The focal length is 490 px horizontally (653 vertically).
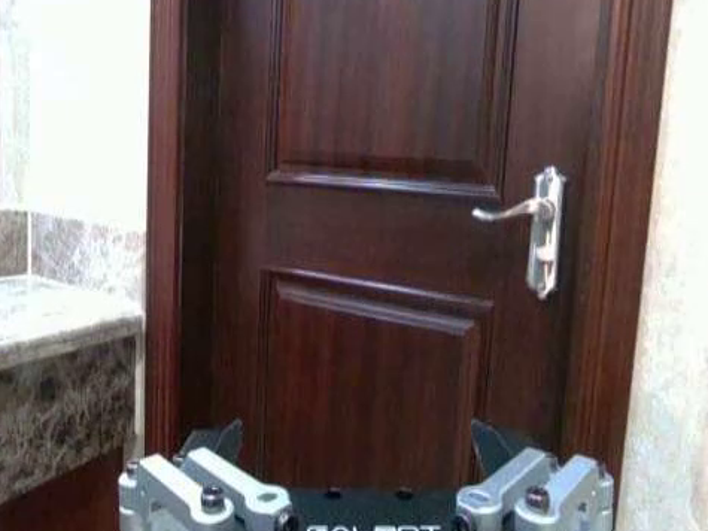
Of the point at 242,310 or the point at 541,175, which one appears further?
the point at 242,310

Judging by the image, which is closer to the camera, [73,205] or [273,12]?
[273,12]

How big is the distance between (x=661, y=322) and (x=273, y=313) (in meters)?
0.638

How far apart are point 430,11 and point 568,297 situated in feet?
1.329

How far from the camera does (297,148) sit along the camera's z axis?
92.2 cm

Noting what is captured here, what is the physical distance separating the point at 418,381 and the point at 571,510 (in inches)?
28.65

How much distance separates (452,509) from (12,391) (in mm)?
821

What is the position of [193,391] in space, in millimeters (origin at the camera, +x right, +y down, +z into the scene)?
(-328, 191, 979)

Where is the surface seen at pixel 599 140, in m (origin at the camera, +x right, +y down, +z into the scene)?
(0.309, -0.118, 0.631)

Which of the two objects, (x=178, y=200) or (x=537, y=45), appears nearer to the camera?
(x=537, y=45)

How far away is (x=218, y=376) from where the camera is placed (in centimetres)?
102.0

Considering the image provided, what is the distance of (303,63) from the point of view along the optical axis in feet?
2.982

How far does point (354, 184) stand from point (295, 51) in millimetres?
221

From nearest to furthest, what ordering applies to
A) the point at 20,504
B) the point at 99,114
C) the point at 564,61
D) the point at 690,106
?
the point at 690,106 < the point at 564,61 < the point at 20,504 < the point at 99,114

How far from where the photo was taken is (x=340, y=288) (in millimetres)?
902

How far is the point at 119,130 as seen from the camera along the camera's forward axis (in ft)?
3.213

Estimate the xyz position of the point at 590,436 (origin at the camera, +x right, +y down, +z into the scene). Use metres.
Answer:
(0.302, 0.163, 0.634)

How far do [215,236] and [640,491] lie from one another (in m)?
0.789

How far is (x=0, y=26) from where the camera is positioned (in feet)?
3.333

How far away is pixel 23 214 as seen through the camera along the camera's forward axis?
106.3cm

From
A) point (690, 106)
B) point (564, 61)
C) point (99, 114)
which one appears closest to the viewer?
point (690, 106)

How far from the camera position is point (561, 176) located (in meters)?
0.739

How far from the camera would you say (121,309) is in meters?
0.917
